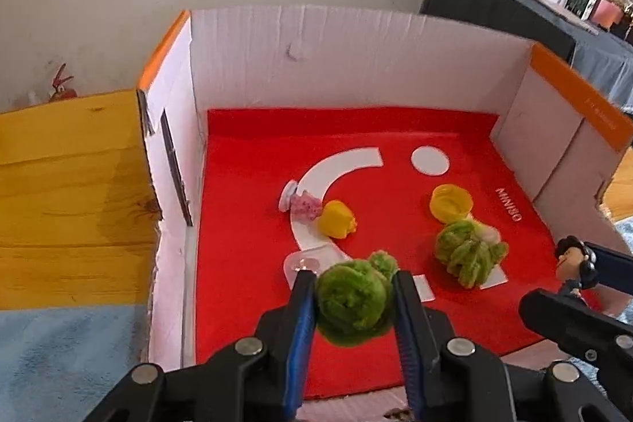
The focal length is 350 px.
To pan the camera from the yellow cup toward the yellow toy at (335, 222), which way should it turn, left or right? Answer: Left
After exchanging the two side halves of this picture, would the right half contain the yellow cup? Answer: No
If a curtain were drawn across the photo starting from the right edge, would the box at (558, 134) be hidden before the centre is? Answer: Yes
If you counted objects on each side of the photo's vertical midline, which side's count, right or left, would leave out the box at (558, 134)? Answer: Left
